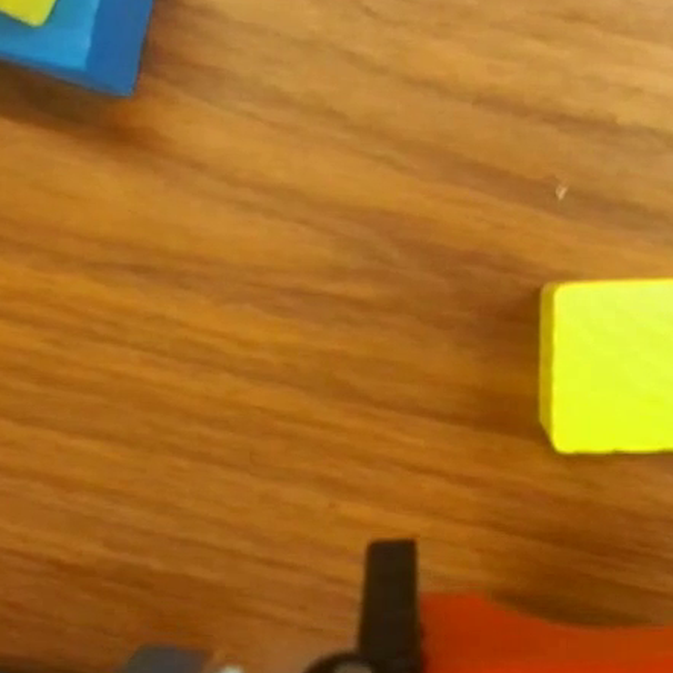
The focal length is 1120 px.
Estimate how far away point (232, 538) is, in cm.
23.0
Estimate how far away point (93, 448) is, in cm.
22.7
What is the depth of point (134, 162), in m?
0.216
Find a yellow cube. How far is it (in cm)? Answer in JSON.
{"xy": [635, 367], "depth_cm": 19.3}
